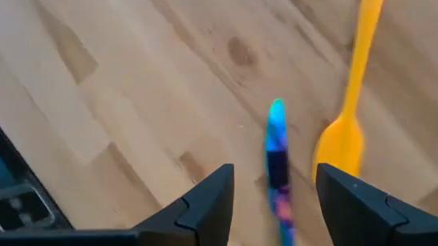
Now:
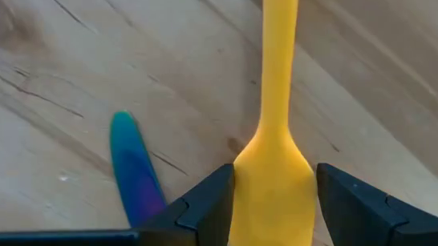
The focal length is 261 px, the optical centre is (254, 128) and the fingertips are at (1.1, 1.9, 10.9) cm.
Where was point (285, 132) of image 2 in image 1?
[353, 120]
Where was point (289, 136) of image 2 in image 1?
[356, 122]
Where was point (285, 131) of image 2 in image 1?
[353, 119]
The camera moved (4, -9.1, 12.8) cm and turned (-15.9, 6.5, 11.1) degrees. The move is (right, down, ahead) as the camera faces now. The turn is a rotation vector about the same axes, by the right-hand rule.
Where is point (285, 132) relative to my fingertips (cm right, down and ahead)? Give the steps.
Match in image 1: (353, 120)
Lens distortion: small
With the camera's turn undone = (353, 120) rotated by (15.9, -6.5, -11.1) degrees = (314, 30)
Disparity in y = 30 - 132 = -102 px
Pixels from centre = 30 - 128 = -98 px
Depth = (focal length · move down - pixels from centre · move ahead) / disparity = (261 · (-9.1) - (-98) · 12.8) / (-102) = (-2375.1 - (-1254.4)) / (-102) = -1120.7 / (-102) = 11.0 cm
Right of the camera = (x - centre x) · depth / focal length = (285 - 254) · 11.0 / 261 = 1.3 cm
Down from the camera = (y - centre y) · depth / focal length = (132 - 128) · 11.0 / 261 = 0.2 cm
From the fingertips = (right, down, depth) - fingertips = (1.3, 0.2, 11.0) - (1.1, 1.9, 10.9) = (0.2, -1.7, 0.1) cm
Is that point where the fingertips would close? maybe
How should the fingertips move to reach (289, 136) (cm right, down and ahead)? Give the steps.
Match in image 1: (356, 122)
Lens distortion: small
With the camera's turn undone = (356, 122) rotated by (15.9, -6.5, -11.1) degrees = (318, 32)
Disparity in y = 32 - 136 = -104 px
Pixels from centre = 32 - 128 = -96 px
Depth = (focal length · move down - pixels from centre · move ahead) / disparity = (261 · (-9.1) - (-96) · 12.8) / (-104) = (-2375.1 - (-1228.8)) / (-104) = -1146.3 / (-104) = 11.0 cm
Right of the camera = (x - centre x) · depth / focal length = (289 - 254) · 11.0 / 261 = 1.5 cm
Down from the camera = (y - centre y) · depth / focal length = (136 - 128) · 11.0 / 261 = 0.3 cm
From the fingertips = (right, down, depth) - fingertips = (1.5, 0.3, 11.0) - (1.1, 1.9, 10.9) = (0.4, -1.6, 0.1) cm
Is that point where the fingertips would close? maybe
